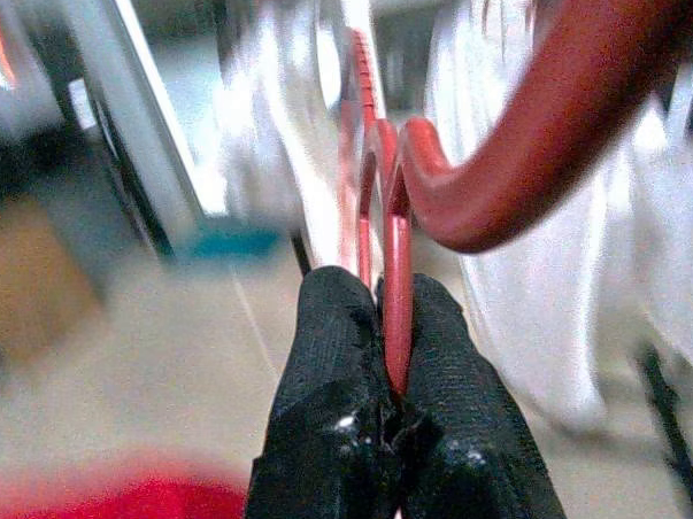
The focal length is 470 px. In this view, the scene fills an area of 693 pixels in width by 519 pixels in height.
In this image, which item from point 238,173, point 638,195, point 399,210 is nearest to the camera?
point 399,210

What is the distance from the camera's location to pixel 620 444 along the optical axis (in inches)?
35.42

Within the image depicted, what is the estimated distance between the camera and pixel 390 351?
0.07 meters

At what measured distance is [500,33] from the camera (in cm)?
60.7

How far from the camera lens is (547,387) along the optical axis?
82.3 centimetres

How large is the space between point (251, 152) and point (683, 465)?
0.93 m

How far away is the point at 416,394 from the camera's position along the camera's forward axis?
0.06 m

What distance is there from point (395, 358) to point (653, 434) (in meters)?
1.07

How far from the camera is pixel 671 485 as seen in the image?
83.5 cm

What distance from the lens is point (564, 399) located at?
794 mm

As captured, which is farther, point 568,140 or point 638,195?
point 638,195

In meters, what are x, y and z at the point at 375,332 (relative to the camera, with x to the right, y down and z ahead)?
(0.004, 0.011, 0.072)

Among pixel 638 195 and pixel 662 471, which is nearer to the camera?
pixel 638 195

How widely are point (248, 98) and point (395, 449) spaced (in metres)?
0.66

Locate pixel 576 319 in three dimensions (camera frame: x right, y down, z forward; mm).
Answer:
(341, 90, 694)

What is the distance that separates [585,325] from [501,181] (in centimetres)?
71.5

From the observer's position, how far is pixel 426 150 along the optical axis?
0.07 meters
